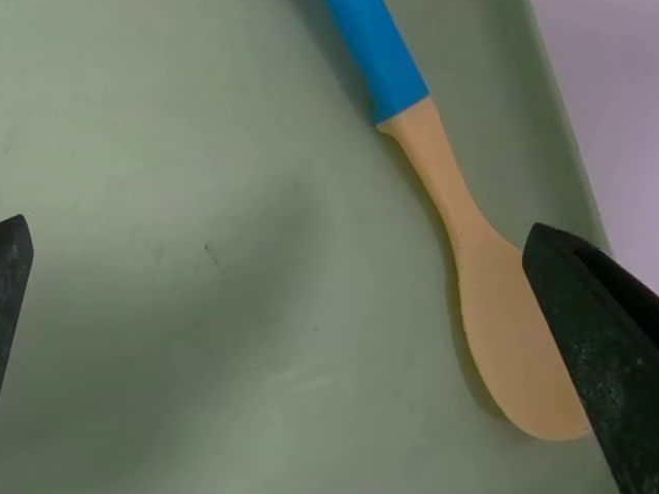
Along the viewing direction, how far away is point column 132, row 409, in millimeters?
167 millimeters
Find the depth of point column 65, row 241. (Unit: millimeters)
164 millimeters
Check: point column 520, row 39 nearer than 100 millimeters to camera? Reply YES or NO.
NO
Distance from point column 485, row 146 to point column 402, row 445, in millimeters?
91 millimeters
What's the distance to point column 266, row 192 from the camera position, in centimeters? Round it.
18 centimeters
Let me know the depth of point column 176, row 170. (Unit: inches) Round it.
7 inches
